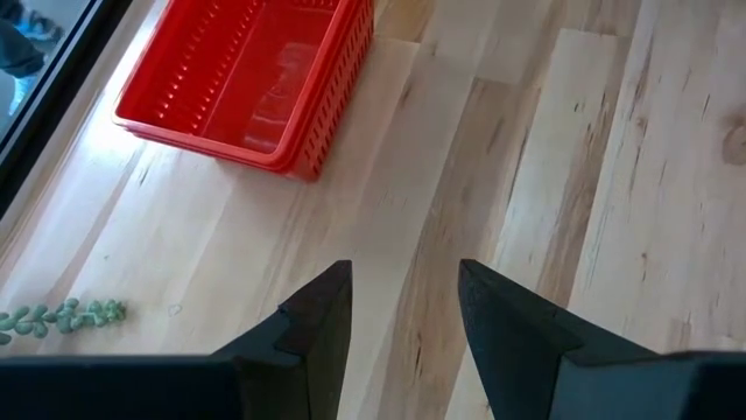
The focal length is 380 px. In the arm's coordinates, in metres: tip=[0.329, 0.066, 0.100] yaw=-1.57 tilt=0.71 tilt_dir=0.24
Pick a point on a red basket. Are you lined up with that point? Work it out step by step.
Red basket: at (252, 81)
Where the gripper would land, going straight down: (434, 312)
Offset right in the picture: about -0.121 m
Offset up in the picture: about 0.163 m
Picture right, in the arm's axes = (cos(yaw), sin(yaw)) = (cos(-1.57), sin(-1.57)) = (0.001, -1.000)
Picture up, in the arm's axes = (-sin(yaw), cos(yaw)) = (1.000, 0.001)
Move = offset right * picture right + offset up * picture up = -0.121 * (0.001, -1.000) + 0.163 * (1.000, 0.001) = (0.163, 0.121) m
Goal = tip + move = (0.329, 0.066) + (0.163, 0.121) = (0.492, 0.187) m
Distance to move = sqrt(0.163^2 + 0.121^2) = 0.203 m
Lined up (within 0.02 m)? 0.203 >= 0.02, so no
